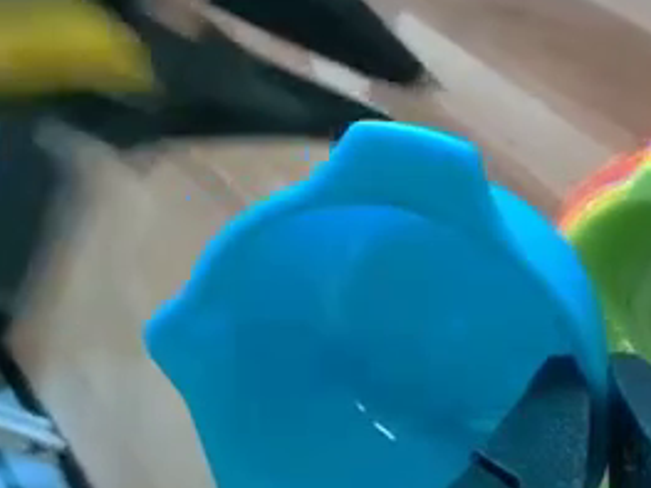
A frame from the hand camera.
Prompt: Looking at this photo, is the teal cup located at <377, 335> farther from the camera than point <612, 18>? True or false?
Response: false

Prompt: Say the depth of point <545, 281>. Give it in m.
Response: Roughly 0.100 m.

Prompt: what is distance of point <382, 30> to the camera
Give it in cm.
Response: Maybe 24.1 cm.

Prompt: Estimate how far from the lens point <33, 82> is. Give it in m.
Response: Estimated at 0.214 m.

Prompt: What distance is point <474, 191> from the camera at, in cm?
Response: 9.9 cm, roughly.

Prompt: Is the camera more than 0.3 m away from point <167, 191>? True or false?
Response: true

